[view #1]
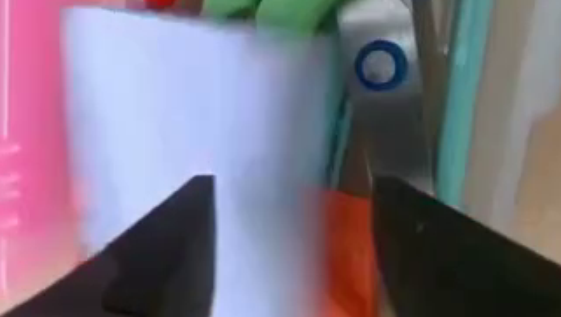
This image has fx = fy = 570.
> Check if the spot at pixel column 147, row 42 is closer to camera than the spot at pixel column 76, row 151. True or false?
True
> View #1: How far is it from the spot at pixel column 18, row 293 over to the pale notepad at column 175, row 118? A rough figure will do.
I'd say 3 in.
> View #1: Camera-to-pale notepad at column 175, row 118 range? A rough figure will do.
5 in from the camera.
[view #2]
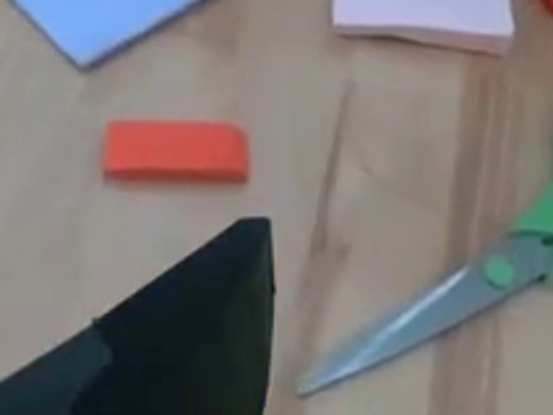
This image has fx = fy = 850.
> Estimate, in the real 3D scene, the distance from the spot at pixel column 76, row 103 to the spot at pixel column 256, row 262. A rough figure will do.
Approximately 9 in.
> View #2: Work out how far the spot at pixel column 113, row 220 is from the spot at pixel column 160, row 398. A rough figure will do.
Straight line: 9 in.
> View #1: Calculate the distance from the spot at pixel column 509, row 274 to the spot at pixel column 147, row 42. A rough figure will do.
They're about 3 in apart.
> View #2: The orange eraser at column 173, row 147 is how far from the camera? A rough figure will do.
It's about 12 in away.
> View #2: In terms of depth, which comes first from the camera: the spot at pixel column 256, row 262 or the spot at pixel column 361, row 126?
Should be the spot at pixel column 256, row 262.
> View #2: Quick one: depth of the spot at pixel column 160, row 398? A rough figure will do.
It's about 3 in away.
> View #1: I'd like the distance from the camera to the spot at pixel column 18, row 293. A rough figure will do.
7 in, roughly.
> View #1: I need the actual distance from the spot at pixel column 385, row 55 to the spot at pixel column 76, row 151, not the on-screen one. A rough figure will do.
It comes to 4 in.
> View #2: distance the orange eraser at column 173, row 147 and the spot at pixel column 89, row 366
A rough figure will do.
Close to 9 in.
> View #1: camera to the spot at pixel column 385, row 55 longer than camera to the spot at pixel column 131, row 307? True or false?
True
